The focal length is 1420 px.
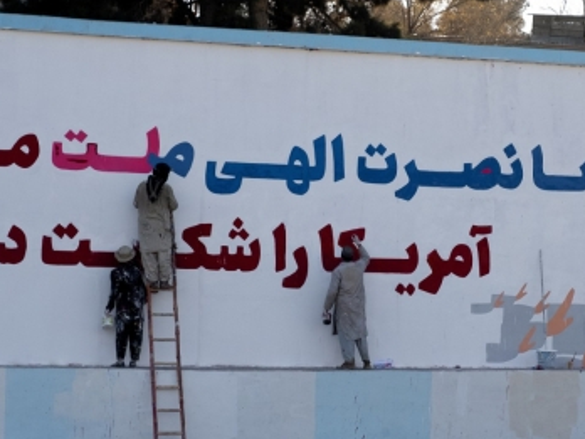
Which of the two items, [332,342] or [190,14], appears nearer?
[332,342]

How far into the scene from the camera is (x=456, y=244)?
17397mm

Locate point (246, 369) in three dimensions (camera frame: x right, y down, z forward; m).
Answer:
(-0.53, 1.72, 16.38)

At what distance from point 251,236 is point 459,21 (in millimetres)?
39379

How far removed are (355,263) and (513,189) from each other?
2.37 metres

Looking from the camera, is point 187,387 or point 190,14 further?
point 190,14

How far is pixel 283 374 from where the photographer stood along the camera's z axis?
16328 mm

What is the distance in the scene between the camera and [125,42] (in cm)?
1666

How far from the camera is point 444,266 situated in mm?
17322

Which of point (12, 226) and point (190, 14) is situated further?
point (190, 14)

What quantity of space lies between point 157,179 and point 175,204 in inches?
14.1

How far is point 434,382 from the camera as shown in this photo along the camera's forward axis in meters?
16.8

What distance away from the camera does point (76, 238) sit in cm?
1633

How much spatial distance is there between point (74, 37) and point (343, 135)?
3.36 metres

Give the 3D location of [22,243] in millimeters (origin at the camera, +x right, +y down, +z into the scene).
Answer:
(-3029, 266, 16191)

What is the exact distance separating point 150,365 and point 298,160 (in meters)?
3.06

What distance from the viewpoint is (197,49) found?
16848 mm

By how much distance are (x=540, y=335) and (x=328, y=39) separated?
177 inches

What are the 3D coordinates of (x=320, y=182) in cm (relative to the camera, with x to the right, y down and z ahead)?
(33, -44, 1710)

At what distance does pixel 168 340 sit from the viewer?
53.6 ft

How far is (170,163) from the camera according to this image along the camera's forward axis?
16.7m
